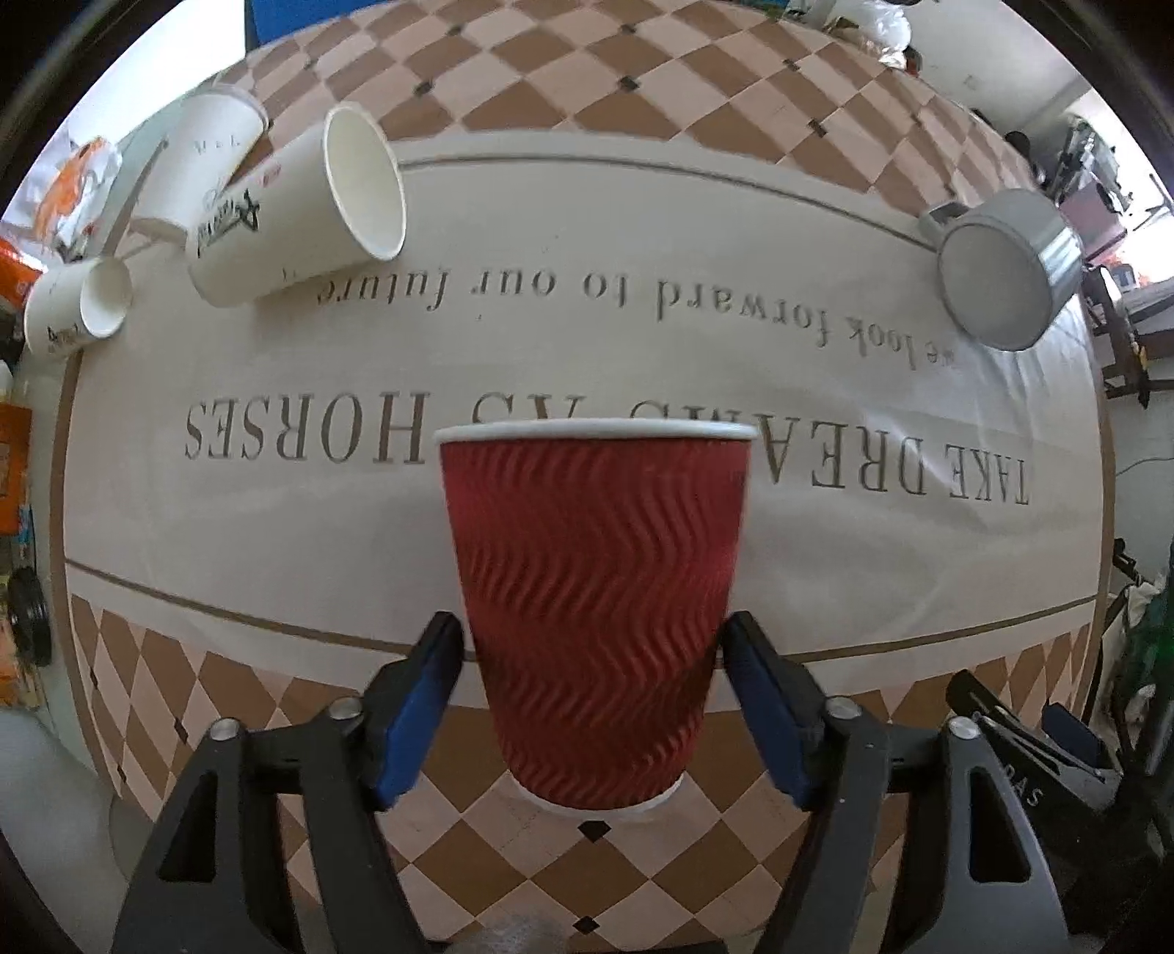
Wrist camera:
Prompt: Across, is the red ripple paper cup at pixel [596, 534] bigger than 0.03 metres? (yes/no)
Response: Yes.

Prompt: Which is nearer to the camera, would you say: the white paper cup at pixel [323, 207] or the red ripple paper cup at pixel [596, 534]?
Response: The red ripple paper cup.

